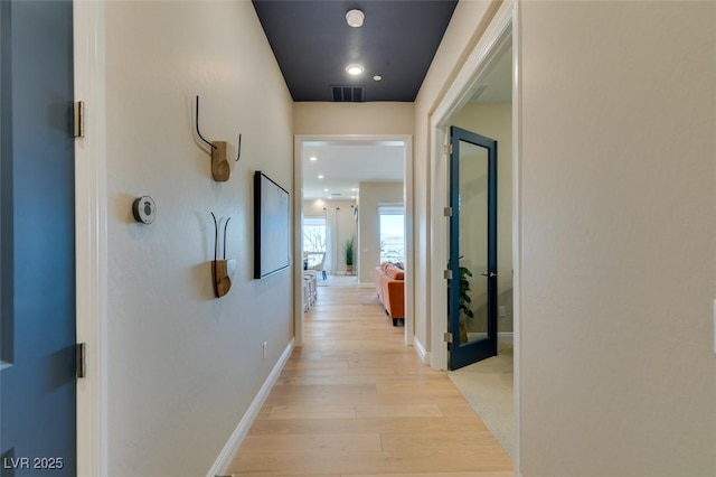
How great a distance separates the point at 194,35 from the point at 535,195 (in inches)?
65.7

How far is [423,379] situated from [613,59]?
2.65 meters

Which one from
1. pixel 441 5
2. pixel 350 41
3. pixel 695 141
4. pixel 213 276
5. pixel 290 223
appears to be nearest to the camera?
pixel 695 141

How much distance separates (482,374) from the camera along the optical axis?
9.46 ft

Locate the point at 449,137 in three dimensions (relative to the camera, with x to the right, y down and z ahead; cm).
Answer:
(88, -98, 296)

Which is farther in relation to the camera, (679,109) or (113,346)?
(113,346)

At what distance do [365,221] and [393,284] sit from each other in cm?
425

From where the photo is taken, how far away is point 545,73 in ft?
3.86

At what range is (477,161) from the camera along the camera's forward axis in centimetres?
331

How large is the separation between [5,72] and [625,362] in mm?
1678

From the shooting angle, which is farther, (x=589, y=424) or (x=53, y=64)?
(x=589, y=424)

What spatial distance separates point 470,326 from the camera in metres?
3.39

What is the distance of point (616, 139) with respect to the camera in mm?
861

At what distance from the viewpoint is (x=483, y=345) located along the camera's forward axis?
323cm

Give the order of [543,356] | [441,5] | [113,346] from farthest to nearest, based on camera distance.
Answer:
[441,5], [543,356], [113,346]

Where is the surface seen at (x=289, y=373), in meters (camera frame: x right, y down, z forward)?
(-0.65, 1.28, 2.90)

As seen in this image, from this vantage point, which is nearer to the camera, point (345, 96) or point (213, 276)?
point (213, 276)

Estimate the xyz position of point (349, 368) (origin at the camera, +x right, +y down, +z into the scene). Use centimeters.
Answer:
(-8, 128, 301)

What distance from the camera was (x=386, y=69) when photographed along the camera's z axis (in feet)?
9.88

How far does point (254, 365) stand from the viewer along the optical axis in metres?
2.20

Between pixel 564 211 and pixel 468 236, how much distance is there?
89.7 inches

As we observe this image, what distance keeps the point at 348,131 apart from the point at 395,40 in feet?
4.08

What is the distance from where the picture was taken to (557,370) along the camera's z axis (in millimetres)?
1123
